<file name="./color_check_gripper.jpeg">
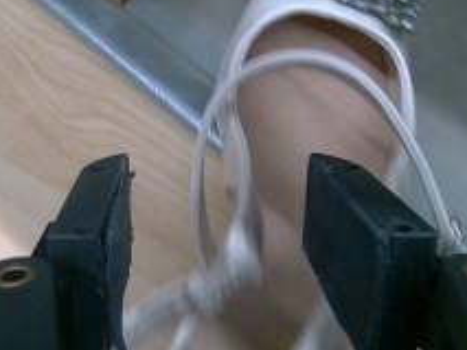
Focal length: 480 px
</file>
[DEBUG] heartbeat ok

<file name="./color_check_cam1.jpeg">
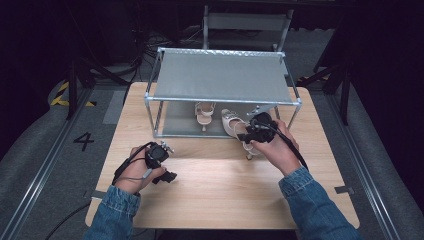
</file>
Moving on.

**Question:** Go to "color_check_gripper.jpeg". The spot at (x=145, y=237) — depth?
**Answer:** 19.7 centimeters

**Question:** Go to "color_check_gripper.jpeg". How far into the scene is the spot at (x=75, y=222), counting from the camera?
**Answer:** 7.4 centimeters

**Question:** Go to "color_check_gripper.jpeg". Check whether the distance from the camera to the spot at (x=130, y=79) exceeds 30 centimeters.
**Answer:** no

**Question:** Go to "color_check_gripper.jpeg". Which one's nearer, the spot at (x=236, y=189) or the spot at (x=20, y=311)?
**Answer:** the spot at (x=20, y=311)

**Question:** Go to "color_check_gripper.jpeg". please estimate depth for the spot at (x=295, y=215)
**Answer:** 20.4 centimeters

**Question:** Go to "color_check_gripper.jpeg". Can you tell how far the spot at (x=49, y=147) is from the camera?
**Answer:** 20.6 centimeters

